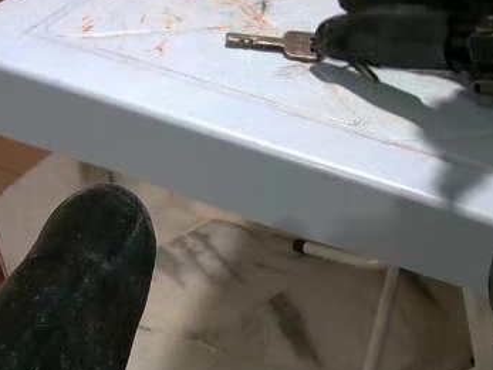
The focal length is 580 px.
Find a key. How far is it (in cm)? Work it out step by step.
Location: (294, 44)
Edges: (226, 46), (311, 46)
Apparent size = 311 - 226 = 85 px
Physical size: about 4.2 cm
Distance from the camera = focal length * physical size / apparent size = 580 * 4.2 / 85 = 28.7 cm
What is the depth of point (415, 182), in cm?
22.6
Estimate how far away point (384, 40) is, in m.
0.252
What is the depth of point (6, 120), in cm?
26.6
